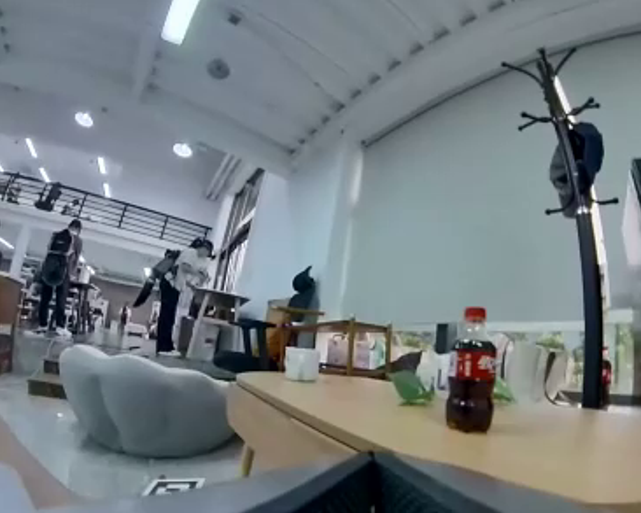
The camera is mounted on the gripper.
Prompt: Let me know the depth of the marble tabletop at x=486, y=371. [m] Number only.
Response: Not found.

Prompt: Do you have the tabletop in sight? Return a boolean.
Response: True

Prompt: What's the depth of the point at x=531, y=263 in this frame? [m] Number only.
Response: 1.0

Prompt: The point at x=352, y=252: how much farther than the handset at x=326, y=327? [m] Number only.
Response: No handset in this image.

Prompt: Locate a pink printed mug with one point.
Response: Not in the image.

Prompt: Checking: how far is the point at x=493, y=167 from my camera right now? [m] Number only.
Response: 1.4

